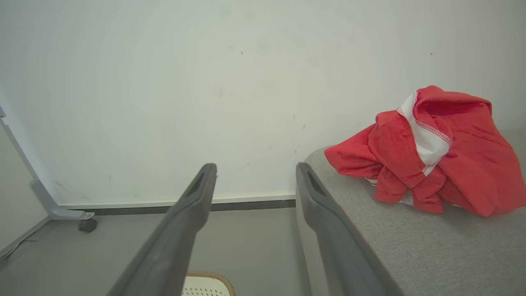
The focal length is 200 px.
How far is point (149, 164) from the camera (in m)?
0.78
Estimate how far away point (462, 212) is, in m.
0.27
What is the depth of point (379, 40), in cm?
55.1
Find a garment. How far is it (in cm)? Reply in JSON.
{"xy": [433, 150], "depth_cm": 24.4}
